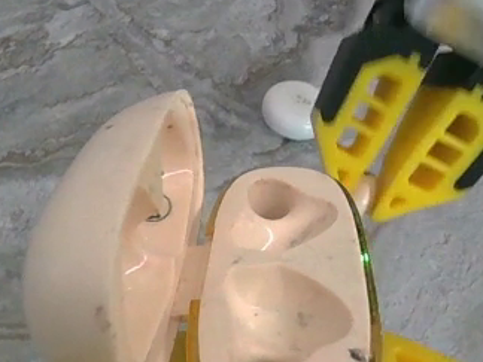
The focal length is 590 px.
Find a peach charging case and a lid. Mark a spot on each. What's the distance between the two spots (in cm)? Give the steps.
Peach charging case: pixel (273, 295), depth ~ 7.5 cm
Lid: pixel (111, 248), depth ~ 5.7 cm
Offset across the image ~ 1.8 cm
Depth offset = 7.5 - 5.7 = 1.8 cm
Straight-line distance = sqrt(offset across the image**2 + depth offset**2) = sqrt(1.8**2 + 1.8**2) = 2.5 cm
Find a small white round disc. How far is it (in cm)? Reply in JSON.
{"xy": [289, 99], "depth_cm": 40.5}
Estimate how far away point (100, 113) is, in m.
0.40
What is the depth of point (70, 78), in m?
0.41
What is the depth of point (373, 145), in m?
0.21
